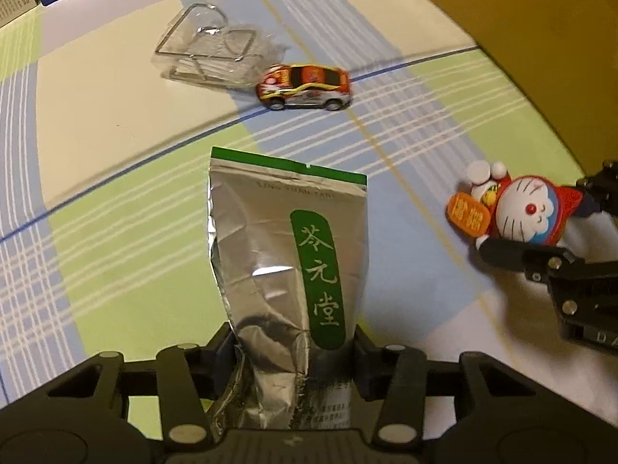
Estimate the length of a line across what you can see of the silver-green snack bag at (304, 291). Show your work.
Actual size: about 5.5 cm
Edges: (220, 292), (362, 291)
Apparent size = sqrt((362 - 220)^2 + (292 - 291)^2) = 142 px
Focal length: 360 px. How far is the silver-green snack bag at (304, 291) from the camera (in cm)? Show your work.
Distance from the camera = focal length * actual size / apparent size = 360 * 5.5 / 142 = 13.9 cm
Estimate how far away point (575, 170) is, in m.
0.244
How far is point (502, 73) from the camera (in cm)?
27.1
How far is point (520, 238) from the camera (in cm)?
16.2
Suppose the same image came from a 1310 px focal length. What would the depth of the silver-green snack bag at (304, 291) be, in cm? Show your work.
Distance from the camera = focal length * actual size / apparent size = 1310 * 5.5 / 142 = 50.7 cm
